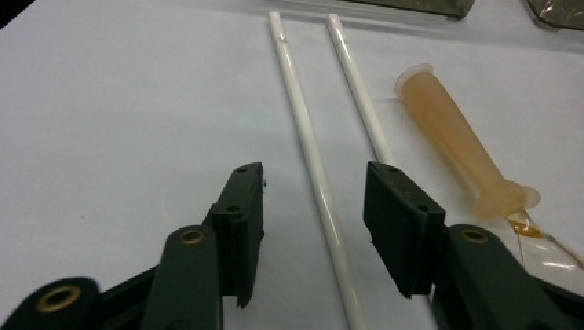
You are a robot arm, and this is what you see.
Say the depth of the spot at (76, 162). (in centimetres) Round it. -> It's 12 cm away.
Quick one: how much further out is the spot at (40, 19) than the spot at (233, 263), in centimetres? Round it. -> About 10 cm.
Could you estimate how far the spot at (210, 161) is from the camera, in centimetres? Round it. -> The camera is 13 cm from the spot at (210, 161).
